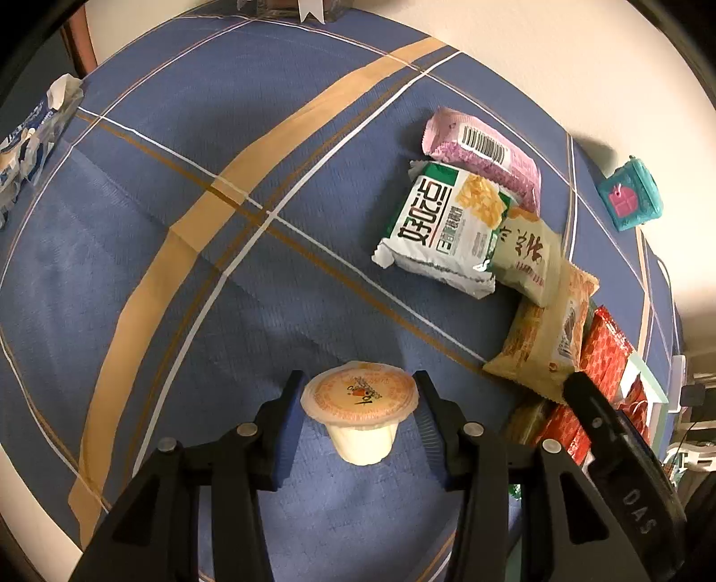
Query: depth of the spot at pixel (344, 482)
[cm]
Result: 12.0 centimetres.
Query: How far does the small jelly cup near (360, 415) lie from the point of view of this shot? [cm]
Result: 9.3 centimetres.
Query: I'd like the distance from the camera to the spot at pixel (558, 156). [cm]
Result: 21.9 centimetres.
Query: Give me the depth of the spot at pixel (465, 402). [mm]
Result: 141 millimetres.
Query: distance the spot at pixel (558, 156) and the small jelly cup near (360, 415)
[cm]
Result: 33.9 centimetres.
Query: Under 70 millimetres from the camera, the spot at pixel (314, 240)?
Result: No.
